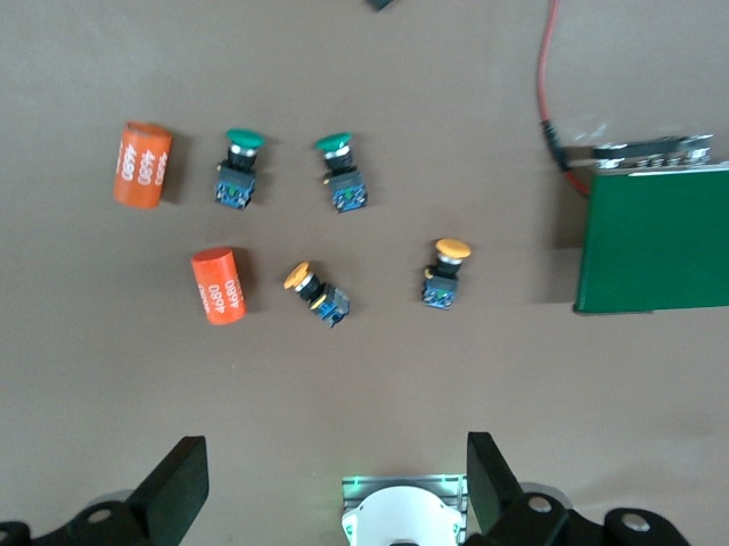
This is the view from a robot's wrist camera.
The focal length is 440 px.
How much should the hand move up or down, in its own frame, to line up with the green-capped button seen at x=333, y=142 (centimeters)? up 17.3
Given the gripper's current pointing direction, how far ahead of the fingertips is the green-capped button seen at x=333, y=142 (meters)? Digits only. 0.296
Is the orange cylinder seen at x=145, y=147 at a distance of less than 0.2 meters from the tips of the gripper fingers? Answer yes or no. No.
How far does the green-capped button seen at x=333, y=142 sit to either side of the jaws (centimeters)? left 2.5
